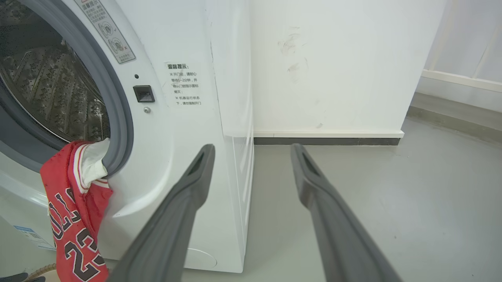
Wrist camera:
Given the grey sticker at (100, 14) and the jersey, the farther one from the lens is the jersey.
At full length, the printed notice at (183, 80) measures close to 49 mm.
